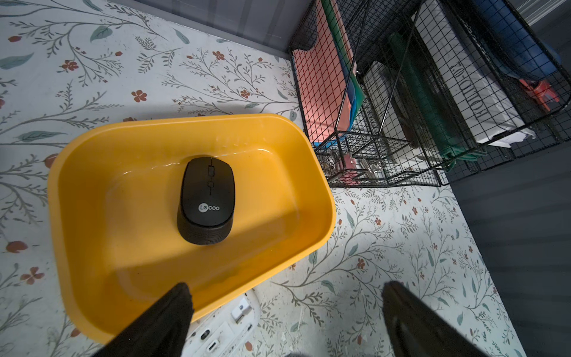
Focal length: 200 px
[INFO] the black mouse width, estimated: 55 mm
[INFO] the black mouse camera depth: 206 mm
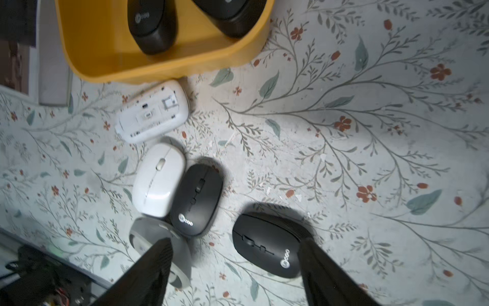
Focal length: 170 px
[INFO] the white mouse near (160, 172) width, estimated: 58 mm
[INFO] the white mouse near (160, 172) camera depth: 228 mm
